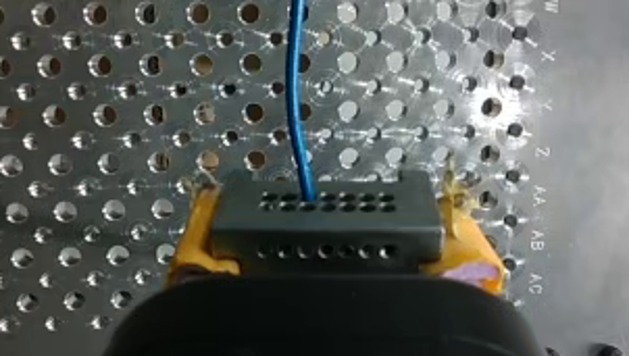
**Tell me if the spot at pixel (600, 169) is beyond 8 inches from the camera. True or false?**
True.

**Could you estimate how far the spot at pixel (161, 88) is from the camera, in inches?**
10.1 inches.

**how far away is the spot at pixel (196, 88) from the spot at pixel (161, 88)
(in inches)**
0.6 inches.

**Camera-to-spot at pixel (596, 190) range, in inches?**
10.7 inches.

